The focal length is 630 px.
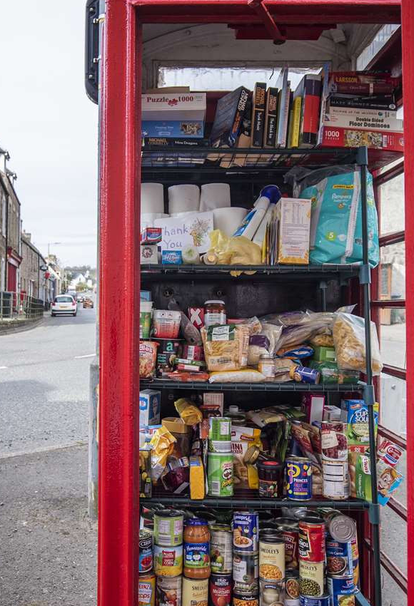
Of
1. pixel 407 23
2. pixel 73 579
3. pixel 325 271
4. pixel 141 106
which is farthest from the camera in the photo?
pixel 73 579

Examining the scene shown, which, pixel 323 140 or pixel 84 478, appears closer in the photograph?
pixel 323 140

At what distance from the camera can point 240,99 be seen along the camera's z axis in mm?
2623

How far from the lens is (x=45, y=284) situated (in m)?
67.4

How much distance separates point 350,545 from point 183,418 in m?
0.84

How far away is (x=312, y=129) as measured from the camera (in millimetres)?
2630

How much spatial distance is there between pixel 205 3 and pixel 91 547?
3.73 metres

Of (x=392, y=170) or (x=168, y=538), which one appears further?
(x=392, y=170)

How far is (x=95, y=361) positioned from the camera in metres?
3.88

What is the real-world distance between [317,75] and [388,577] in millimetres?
2195

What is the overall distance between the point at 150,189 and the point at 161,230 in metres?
0.28

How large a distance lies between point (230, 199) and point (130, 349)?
1.32m

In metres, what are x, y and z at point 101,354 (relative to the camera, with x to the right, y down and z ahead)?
(-0.34, 0.17, 2.00)

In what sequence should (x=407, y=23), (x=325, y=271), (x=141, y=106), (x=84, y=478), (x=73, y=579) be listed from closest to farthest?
(x=407, y=23) → (x=141, y=106) → (x=325, y=271) → (x=73, y=579) → (x=84, y=478)

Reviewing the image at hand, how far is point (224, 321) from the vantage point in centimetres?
271

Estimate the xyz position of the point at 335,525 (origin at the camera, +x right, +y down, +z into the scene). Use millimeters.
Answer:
(528, 928, 2644)

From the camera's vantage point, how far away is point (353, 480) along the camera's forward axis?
2.63m

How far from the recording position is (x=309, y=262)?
2.67 m

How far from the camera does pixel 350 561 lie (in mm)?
2554

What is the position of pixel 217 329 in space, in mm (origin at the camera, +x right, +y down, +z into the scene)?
(40, 111, 2663)

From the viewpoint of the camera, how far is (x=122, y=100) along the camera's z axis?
2016 millimetres

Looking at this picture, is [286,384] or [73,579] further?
[73,579]

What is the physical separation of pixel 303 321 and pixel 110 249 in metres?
1.11
